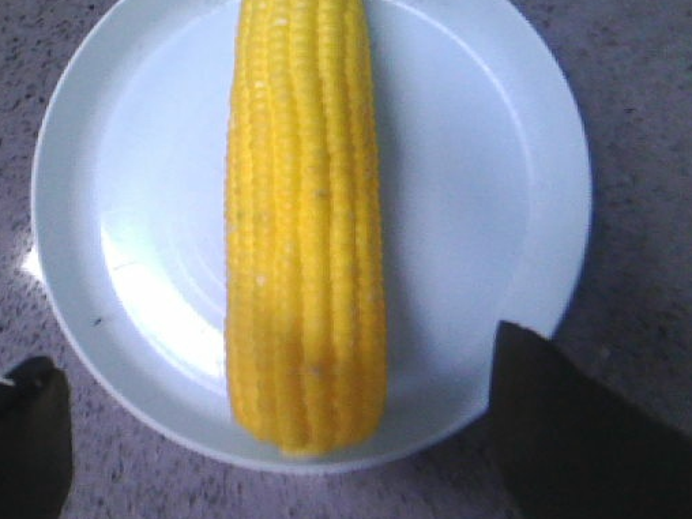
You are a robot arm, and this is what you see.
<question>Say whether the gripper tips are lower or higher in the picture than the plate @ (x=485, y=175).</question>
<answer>Lower.</answer>
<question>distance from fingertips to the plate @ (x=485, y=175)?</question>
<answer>Roughly 14.4 centimeters.</answer>
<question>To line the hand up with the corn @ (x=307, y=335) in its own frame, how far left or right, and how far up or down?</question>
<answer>0.7 centimeters right and 2.7 centimeters down.</answer>
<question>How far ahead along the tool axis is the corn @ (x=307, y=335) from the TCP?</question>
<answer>Roughly 6.8 centimeters.</answer>
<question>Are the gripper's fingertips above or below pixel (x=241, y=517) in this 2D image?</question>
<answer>Above.</answer>
